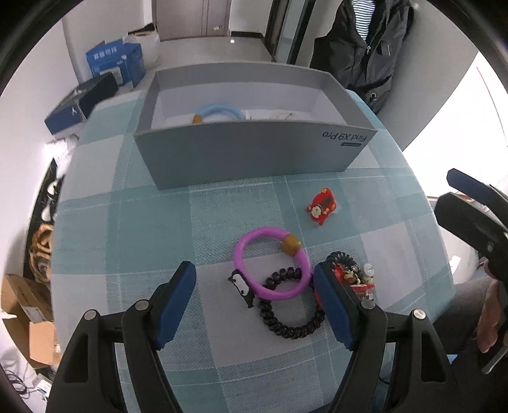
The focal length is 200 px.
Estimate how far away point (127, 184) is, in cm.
14.2
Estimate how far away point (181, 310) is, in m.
0.085
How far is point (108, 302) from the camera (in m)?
0.103
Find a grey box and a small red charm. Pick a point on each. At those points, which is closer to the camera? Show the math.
Grey box: at (327, 131), depth ≈ 12.2 cm
Small red charm: at (323, 204), depth ≈ 14.6 cm
Comparison: 12.2 < 14.6
Answer: grey box
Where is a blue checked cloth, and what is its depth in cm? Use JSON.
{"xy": [124, 235], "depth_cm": 12.6}
